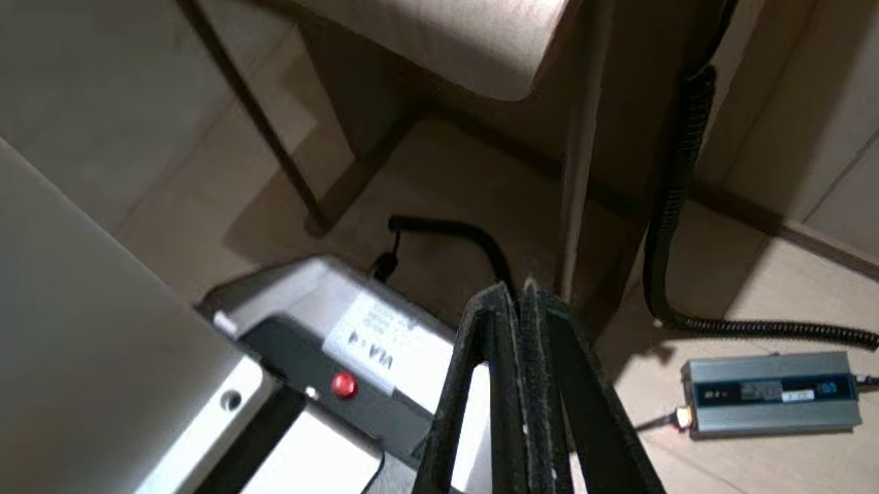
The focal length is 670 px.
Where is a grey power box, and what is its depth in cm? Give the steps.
Location: (767, 395)
Opposite edges: (688, 399), (856, 390)
Size in the image = √((856 − 688)² + (399 − 390)²) = 168 px
Physical size ≈ 22.3 cm
Depth = focal length × physical size ÷ size in the image = 670 × 22.3 ÷ 168 = 88.9 cm
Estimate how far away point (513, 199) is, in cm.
111.4
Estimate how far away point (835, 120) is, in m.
0.759
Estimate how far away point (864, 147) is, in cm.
76.9
